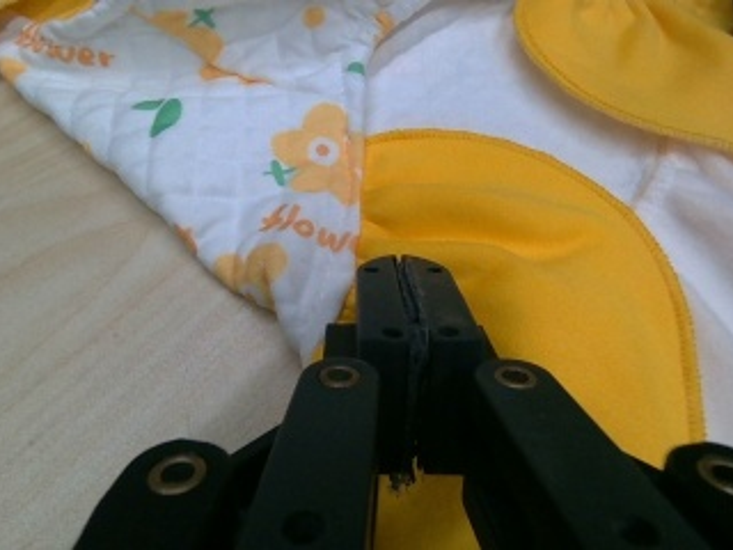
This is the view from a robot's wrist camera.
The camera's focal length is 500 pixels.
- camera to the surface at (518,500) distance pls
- 6.1 centimetres
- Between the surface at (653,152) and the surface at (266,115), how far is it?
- 11.2 centimetres
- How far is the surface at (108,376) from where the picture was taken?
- 10.9 centimetres
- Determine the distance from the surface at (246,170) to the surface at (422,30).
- 8.1 centimetres
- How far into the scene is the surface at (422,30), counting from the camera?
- 16.5 centimetres
